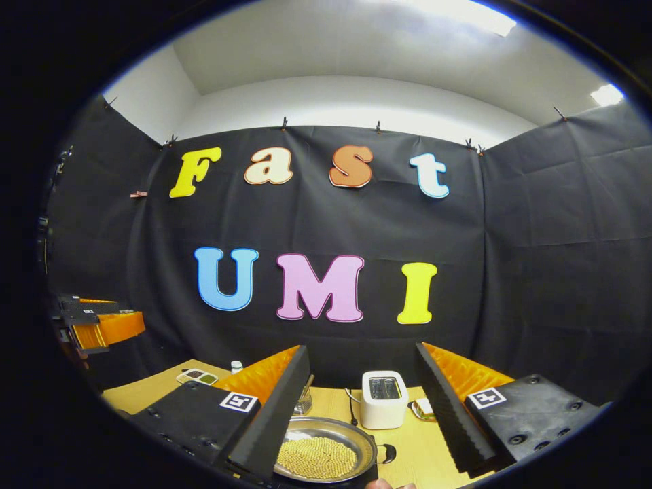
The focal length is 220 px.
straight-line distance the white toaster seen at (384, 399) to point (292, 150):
121.0 cm
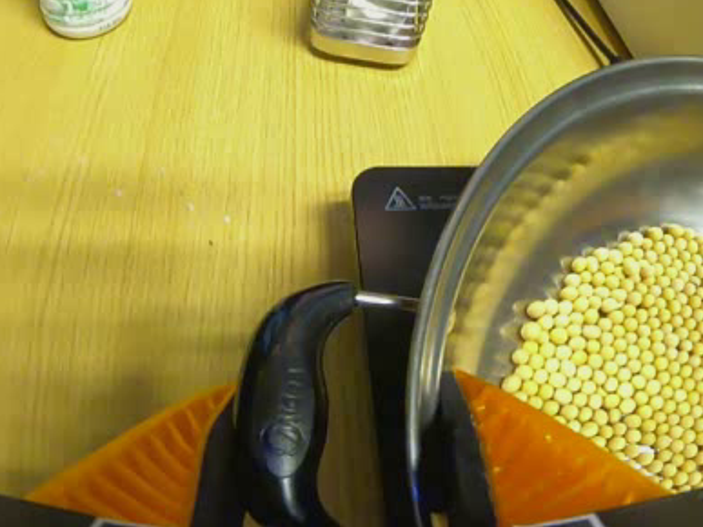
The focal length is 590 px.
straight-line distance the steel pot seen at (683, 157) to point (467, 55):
21.3 cm
